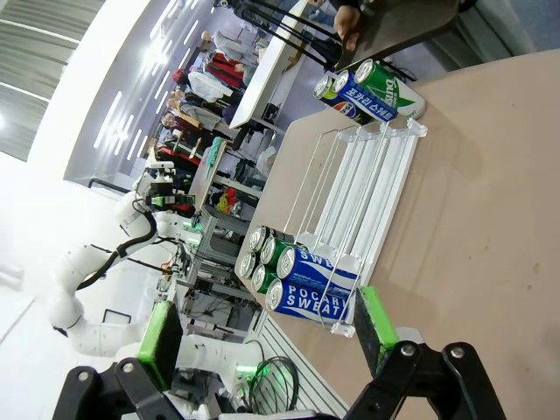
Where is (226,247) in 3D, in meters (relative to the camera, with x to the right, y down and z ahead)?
(-0.477, 0.263, 2.747)

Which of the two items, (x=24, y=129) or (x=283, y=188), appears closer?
(x=283, y=188)

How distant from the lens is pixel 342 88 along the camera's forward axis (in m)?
0.554

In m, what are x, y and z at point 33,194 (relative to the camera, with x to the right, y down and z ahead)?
(-3.058, -0.278, 3.095)

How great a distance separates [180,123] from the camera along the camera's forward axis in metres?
4.112

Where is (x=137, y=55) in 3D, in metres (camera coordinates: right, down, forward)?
(-2.157, -2.437, 4.041)

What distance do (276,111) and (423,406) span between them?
4.080m

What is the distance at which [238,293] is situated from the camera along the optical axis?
2794mm

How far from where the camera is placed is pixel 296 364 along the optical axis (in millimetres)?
840

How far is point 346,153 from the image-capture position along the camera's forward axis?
0.700m

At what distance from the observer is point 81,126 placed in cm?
337.3

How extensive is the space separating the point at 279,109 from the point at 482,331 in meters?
4.128

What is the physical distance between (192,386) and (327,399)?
2.562m

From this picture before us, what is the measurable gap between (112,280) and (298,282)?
2.644 m

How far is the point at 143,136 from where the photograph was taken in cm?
495.7

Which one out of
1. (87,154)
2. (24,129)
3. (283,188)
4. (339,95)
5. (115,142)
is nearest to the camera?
(339,95)

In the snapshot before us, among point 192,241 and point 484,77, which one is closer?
point 484,77

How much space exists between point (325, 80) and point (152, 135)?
509.5cm

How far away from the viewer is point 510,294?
0.929 ft

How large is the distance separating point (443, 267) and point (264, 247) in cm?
30.6

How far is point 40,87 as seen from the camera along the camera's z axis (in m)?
3.036

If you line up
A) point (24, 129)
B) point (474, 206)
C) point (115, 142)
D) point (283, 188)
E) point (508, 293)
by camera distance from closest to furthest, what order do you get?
point (508, 293), point (474, 206), point (283, 188), point (24, 129), point (115, 142)

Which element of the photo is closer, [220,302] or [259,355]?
[259,355]
